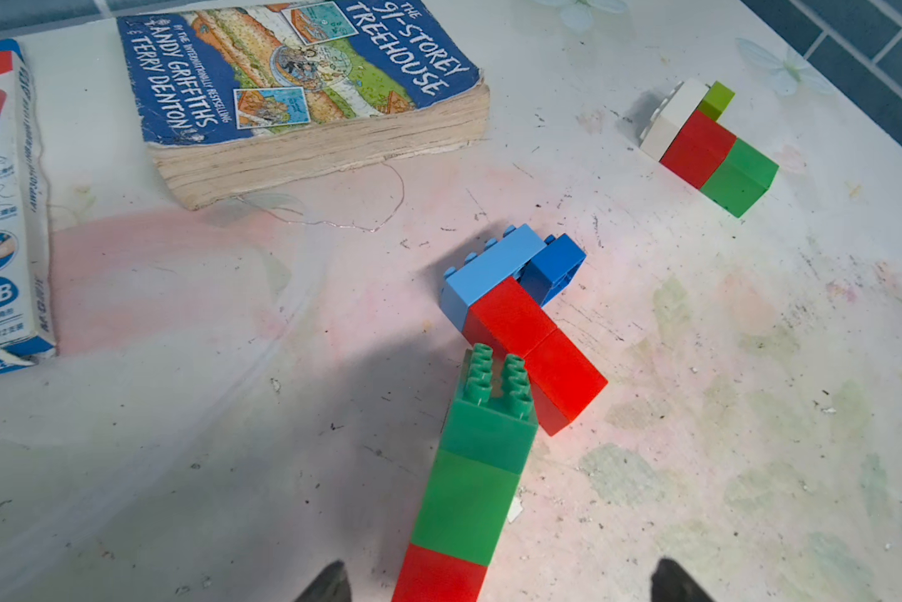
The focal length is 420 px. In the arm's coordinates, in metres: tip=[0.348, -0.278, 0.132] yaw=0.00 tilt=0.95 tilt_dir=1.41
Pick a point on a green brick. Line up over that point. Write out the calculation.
Green brick: at (469, 493)
Where the gripper would land: (462, 562)
Error right in the picture ≈ -0.001 m
Error up in the picture ≈ 0.019 m
Picture right, in the arm's axes = (cos(yaw), sin(yaw)) = (cos(0.00), sin(0.00)) = (1.000, 0.000)
Picture up, in the arm's axes = (-sin(yaw), cos(yaw)) = (0.000, 1.000)
Move = error right × picture right + error up × picture up = -0.001 × (1.000, 0.000) + 0.019 × (0.000, 1.000) = (-0.001, 0.019) m
Target = tip + move = (0.348, -0.278) + (-0.001, 0.019) = (0.347, -0.259) m
Length of the move = √((-0.001)² + 0.019²) = 0.019 m
Lined up to begin with (within 0.02 m)? 0.019 < 0.02, so yes
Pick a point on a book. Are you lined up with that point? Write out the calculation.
Book: at (277, 93)
Where the gripper would land: (462, 562)
Error right in the picture ≈ -0.116 m
Error up in the picture ≈ 0.231 m
Picture right, in the arm's axes = (cos(yaw), sin(yaw)) = (cos(0.00), sin(0.00)) = (1.000, 0.000)
Picture up, in the arm's axes = (-sin(yaw), cos(yaw)) = (0.000, 1.000)
Move = error right × picture right + error up × picture up = -0.116 × (1.000, 0.000) + 0.231 × (0.000, 1.000) = (-0.116, 0.231) m
Target = tip + move = (0.348, -0.278) + (-0.116, 0.231) = (0.232, -0.047) m
Length of the move = √((-0.116)² + 0.231²) = 0.258 m
Lined up (within 0.02 m)? 0.258 ≥ 0.02, so no
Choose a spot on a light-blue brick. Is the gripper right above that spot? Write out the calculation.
Light-blue brick: at (486, 268)
Where the gripper would land: (462, 562)
Error right in the picture ≈ 0.011 m
Error up in the picture ≈ 0.134 m
Picture right, in the arm's axes = (cos(yaw), sin(yaw)) = (cos(0.00), sin(0.00)) = (1.000, 0.000)
Picture up, in the arm's axes = (-sin(yaw), cos(yaw)) = (0.000, 1.000)
Move = error right × picture right + error up × picture up = 0.011 × (1.000, 0.000) + 0.134 × (0.000, 1.000) = (0.011, 0.134) m
Target = tip + move = (0.348, -0.278) + (0.011, 0.134) = (0.359, -0.144) m
Length of the move = √(0.011² + 0.134²) = 0.134 m
Lined up (within 0.02 m)? 0.134 ≥ 0.02, so no
